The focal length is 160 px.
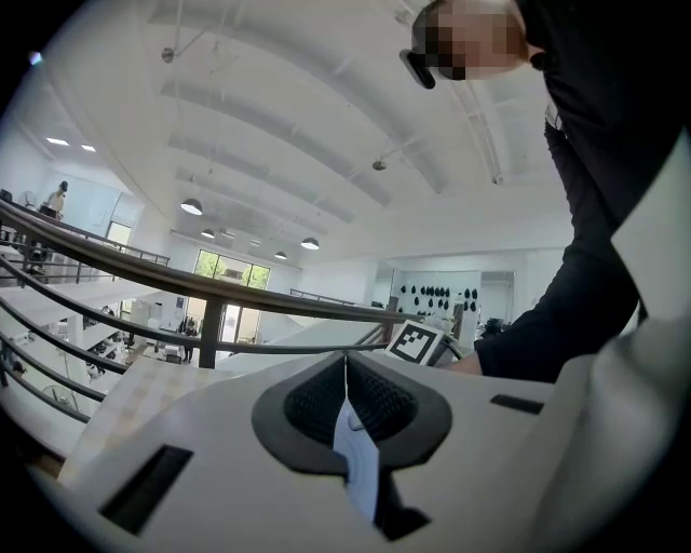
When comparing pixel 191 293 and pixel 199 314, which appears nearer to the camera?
pixel 191 293

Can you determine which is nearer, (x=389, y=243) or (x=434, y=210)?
(x=434, y=210)

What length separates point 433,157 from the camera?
231.8 centimetres

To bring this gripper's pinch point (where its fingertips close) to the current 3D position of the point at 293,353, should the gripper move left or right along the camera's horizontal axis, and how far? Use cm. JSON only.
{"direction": "left", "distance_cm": 23.6}

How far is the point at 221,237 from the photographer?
18.155ft

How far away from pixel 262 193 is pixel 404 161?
3.996m

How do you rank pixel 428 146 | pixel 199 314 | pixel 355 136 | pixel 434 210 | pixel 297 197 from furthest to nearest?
pixel 199 314 > pixel 297 197 > pixel 434 210 > pixel 355 136 > pixel 428 146

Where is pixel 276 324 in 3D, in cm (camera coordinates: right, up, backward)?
(-308.6, -238.1, -710.7)

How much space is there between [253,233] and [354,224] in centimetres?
413.9

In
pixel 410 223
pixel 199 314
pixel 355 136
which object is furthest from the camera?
pixel 199 314

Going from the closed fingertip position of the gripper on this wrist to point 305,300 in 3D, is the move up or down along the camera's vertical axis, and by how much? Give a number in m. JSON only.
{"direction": "down", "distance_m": 0.069}

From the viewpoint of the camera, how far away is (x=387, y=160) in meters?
2.702

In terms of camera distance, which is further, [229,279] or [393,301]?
[229,279]

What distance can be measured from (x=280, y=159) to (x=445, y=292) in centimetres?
544.4

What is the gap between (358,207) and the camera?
14.908 feet

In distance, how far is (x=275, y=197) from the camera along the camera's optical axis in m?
4.503

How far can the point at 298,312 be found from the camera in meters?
0.690

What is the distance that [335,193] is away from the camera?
408.4 centimetres

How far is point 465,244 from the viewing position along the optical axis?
2.459m

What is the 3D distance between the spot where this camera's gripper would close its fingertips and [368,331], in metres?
3.201

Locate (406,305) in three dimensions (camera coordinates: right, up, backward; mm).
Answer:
(2063, -1044, -5115)

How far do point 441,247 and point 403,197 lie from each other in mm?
1682

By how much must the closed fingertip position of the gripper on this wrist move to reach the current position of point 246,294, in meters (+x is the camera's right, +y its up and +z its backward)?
(-0.366, -0.024, -0.443)

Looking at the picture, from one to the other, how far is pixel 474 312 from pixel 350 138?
189.91 inches

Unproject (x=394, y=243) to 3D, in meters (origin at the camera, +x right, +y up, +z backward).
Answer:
(1.211, 0.709, -3.752)

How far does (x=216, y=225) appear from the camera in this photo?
5.543 meters

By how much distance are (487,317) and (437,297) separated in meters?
2.175
